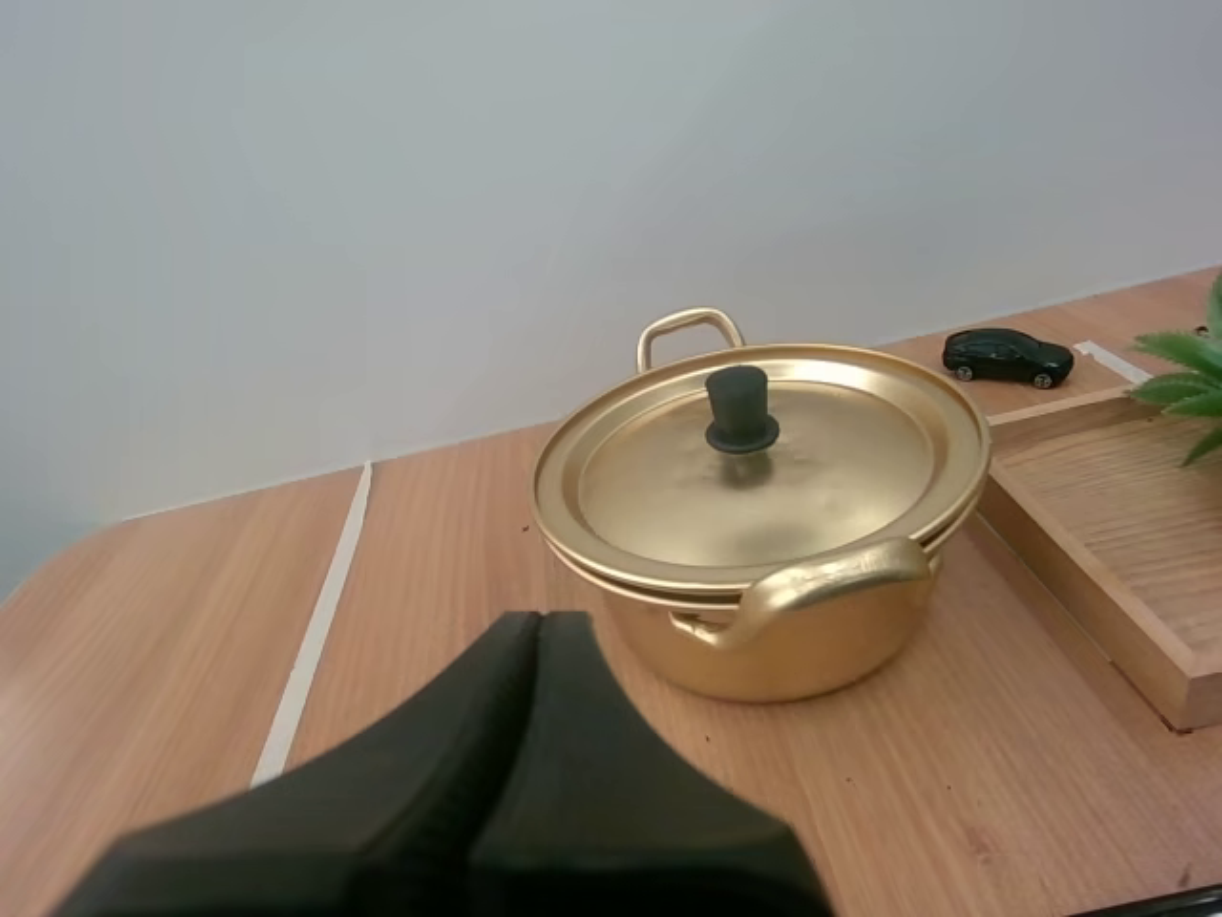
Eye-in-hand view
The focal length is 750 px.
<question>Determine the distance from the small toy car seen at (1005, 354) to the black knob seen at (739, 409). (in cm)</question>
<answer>Approximately 23.2cm.</answer>
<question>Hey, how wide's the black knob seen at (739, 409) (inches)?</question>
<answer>Around 0.8in across.</answer>
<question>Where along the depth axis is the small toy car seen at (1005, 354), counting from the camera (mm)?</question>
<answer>The depth is 419mm.</answer>
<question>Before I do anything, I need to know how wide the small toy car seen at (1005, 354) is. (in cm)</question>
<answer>I'd say 3.0cm.</answer>
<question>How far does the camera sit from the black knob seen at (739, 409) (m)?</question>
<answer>I'd estimate 0.270m.</answer>
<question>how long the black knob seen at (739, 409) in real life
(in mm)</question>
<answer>It's 33mm long.</answer>
